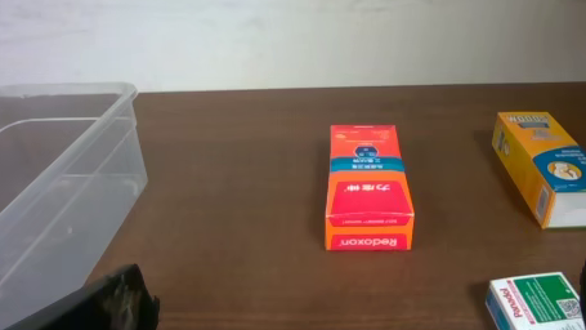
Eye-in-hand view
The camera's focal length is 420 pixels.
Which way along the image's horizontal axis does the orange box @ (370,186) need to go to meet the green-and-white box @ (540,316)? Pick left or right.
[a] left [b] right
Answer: [b]
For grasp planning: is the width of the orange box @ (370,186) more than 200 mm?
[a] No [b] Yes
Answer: [a]
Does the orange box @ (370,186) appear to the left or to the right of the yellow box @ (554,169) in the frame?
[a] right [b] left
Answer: [b]
